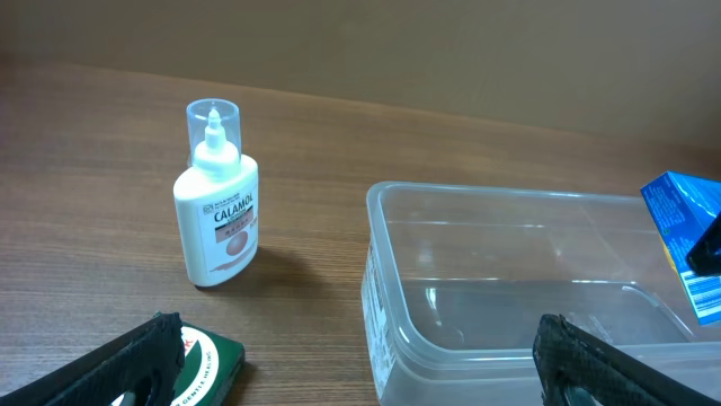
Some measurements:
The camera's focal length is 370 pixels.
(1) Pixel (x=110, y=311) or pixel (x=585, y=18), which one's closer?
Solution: Pixel (x=110, y=311).
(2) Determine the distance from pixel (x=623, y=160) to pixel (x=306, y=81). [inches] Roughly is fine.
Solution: 21 inches.
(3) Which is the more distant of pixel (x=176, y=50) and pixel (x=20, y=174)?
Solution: Pixel (x=176, y=50).
